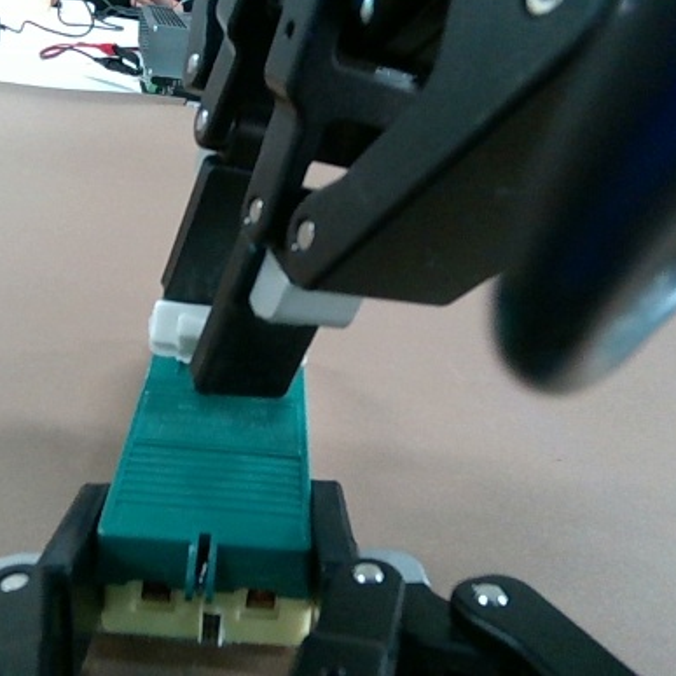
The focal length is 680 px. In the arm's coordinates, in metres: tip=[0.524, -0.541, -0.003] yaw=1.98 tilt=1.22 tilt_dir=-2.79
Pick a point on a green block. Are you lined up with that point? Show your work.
Green block: pixel (206, 509)
Where the gripper would land if lowered straight down: (211, 520)
Gap right in the picture ≈ -0.003 m
Gap up in the picture ≈ -0.023 m
Picture right, in the arm's axes = (cos(yaw), sin(yaw)) = (cos(1.98), sin(1.98)) = (-0.398, 0.917)
Picture up, in the arm's axes = (-sin(yaw), cos(yaw)) = (-0.917, -0.398)
Move = gap right × picture right + gap up × picture up = -0.003 × (-0.398, 0.917) + (-0.023) × (-0.917, -0.398) = (0.022, 0.006) m
New position = tip + move = (0.524, -0.541) + (0.022, 0.006) = (0.546, -0.535) m
Distance to move = √(0.022² + 0.006²) = 0.023 m
Lined up (within 0.02 m)? 0.023 ≥ 0.02, so no
